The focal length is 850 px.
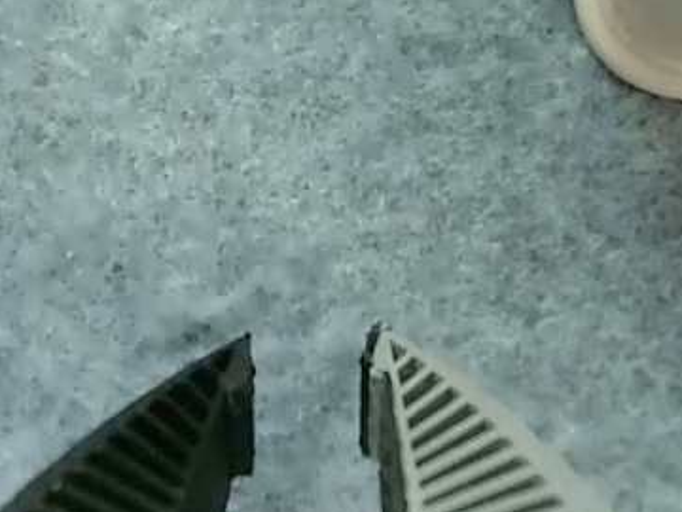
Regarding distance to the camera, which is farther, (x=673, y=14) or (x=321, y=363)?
(x=321, y=363)

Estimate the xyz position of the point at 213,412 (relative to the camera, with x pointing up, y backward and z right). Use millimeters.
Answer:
(-20, -111, -17)

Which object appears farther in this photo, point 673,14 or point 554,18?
point 554,18

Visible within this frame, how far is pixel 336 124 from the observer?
0.457 feet

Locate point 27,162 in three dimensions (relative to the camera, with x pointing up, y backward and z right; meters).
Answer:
(0.016, -0.146, -0.054)

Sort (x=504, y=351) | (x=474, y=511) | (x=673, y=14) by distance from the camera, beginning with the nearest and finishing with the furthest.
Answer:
(x=474, y=511)
(x=673, y=14)
(x=504, y=351)

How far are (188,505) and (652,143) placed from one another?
87mm

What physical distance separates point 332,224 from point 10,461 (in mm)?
68

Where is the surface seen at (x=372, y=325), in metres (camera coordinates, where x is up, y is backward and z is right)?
(-0.011, -0.135, 0.005)

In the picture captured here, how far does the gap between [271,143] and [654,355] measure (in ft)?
0.222

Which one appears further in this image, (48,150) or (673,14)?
(48,150)

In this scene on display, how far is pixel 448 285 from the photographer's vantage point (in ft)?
0.442

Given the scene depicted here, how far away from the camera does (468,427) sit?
102 millimetres

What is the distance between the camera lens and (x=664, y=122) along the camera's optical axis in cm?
13.3

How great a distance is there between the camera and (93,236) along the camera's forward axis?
0.143 metres

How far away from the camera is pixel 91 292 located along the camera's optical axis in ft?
0.468

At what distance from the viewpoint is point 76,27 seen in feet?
0.480

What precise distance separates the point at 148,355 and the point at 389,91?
58 mm

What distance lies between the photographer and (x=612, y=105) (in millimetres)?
134

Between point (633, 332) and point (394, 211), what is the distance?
0.040 metres

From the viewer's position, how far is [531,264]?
0.133m

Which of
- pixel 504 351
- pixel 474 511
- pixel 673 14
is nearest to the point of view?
pixel 474 511

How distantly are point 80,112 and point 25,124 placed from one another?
0.034ft
